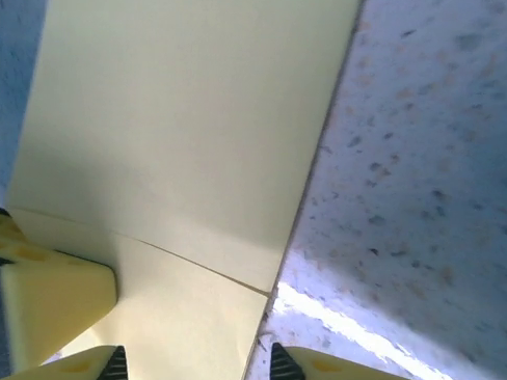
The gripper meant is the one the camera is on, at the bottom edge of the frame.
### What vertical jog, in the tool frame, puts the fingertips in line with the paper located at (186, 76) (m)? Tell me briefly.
Estimate: 0.055m up.

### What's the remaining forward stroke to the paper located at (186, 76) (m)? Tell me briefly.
Approx. 0.066m.

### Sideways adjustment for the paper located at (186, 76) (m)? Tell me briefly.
Approximately 0.004m left.

